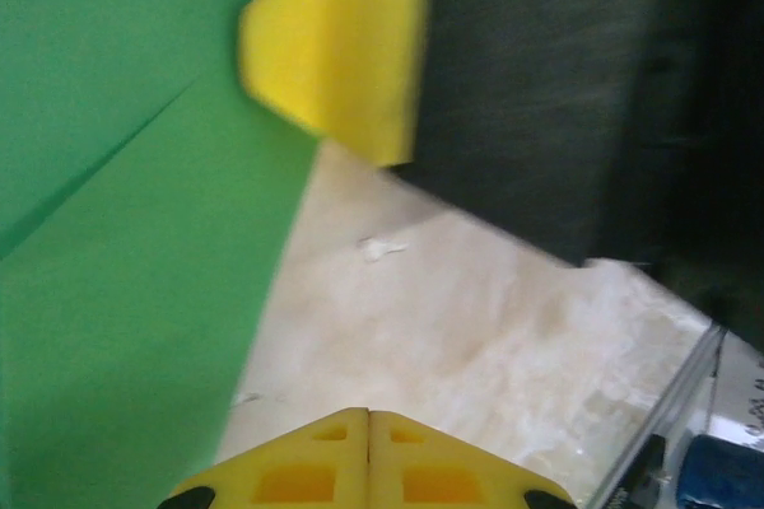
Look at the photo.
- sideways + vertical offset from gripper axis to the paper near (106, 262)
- You'd move 4.5 cm left and 3.3 cm up.
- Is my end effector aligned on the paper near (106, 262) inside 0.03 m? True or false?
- false
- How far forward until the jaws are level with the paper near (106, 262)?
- Roughly 0.6 cm ahead of the tips.
